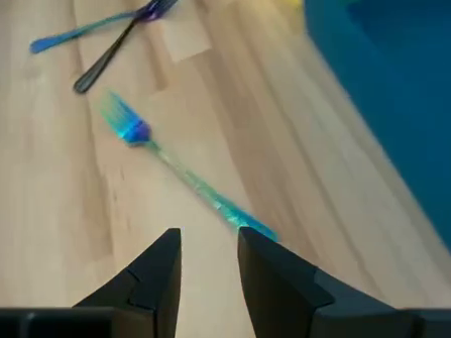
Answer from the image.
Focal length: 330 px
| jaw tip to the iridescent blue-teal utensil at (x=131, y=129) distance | 0.200 m |
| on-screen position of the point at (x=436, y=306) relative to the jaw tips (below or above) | below |
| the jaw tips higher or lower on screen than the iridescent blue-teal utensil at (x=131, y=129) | lower |
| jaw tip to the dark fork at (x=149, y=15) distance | 0.324 m |
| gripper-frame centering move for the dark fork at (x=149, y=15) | left 0.047 m; up 0.103 m |
